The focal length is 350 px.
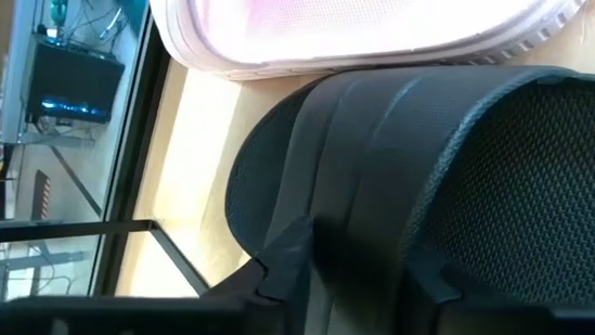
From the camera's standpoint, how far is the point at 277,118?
0.152m

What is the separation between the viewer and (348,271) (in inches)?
3.73

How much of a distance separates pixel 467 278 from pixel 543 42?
0.092 meters

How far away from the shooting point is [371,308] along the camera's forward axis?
0.285 ft

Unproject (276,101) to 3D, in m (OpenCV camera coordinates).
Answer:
(-0.011, -0.037, 0.196)

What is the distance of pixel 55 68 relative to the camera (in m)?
2.248

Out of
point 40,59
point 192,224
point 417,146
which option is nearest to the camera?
point 417,146

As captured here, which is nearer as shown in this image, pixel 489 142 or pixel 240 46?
pixel 489 142

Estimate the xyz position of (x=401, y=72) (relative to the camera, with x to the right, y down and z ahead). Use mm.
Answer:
(33, -30, 110)

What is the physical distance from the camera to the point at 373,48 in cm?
13.4

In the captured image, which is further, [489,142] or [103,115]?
[103,115]

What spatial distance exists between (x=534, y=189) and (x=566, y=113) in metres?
0.021

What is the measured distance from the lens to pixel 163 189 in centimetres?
27.5

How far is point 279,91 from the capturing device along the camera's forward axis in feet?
0.642

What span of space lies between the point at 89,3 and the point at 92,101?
750 millimetres

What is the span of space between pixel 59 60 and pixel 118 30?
430mm

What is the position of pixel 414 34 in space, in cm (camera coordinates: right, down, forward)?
(4.1, -4.7, 12.3)

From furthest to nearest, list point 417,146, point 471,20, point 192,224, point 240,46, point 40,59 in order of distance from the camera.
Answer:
point 40,59 → point 192,224 → point 240,46 → point 471,20 → point 417,146

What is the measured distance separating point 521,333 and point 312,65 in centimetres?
13.3

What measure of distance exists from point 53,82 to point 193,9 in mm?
2600

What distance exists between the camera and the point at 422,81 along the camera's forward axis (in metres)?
0.097

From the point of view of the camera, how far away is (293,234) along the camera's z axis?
0.090m

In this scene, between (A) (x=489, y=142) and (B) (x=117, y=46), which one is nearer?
(A) (x=489, y=142)
